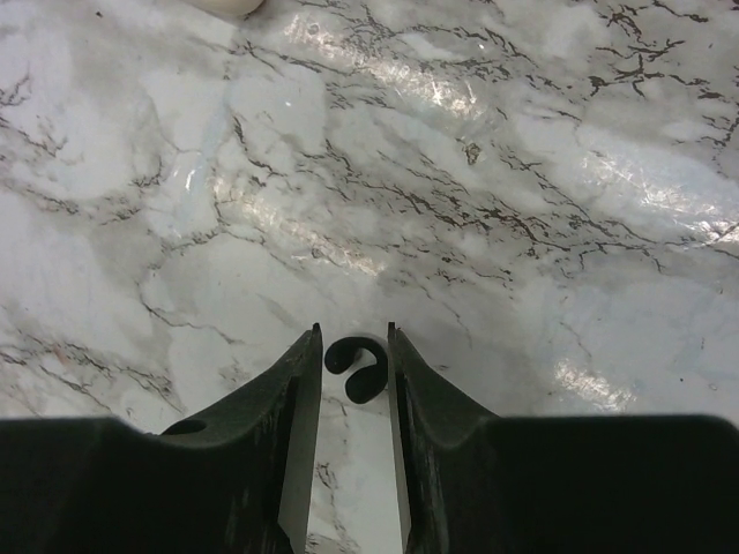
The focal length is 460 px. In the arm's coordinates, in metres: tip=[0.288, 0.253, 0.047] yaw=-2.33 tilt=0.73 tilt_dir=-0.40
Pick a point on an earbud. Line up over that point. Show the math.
Earbud: pixel (366, 386)
Going straight down, the gripper lands at: (381, 313)
Offset right in the picture ≈ -0.006 m
Offset up in the picture ≈ -0.030 m
Picture right, in the arm's axes = (cos(yaw), sin(yaw)) = (cos(-2.33), sin(-2.33)) = (-0.688, -0.725)
Picture up, in the arm's axes = (-sin(yaw), cos(yaw)) = (0.725, -0.688)
Move = offset right × picture right + offset up × picture up = -0.006 × (-0.688, -0.725) + (-0.030) × (0.725, -0.688) = (-0.018, 0.025) m
Goal = tip + move = (0.288, 0.253) + (-0.018, 0.025) = (0.270, 0.278) m
Distance to move = √((-0.018)² + 0.025²) = 0.031 m
Lined up already (within 0.02 m)? 0.031 ≥ 0.02, so no
